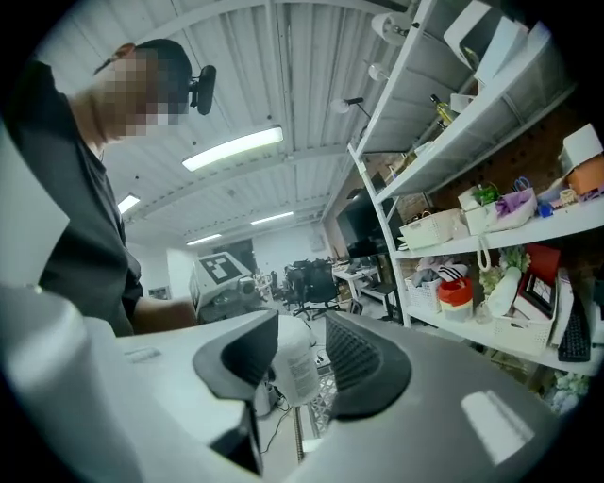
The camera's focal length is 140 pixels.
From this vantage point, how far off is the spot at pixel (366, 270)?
It's about 2.06 m away.

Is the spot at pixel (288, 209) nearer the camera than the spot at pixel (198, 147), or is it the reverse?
The spot at pixel (198, 147), by the look of it.

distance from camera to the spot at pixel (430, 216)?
Depth: 0.52 m.

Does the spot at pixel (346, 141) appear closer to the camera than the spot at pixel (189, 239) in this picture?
yes

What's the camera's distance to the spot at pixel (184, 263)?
Around 3.57 m.

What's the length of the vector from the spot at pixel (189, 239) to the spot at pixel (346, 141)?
4.92 m

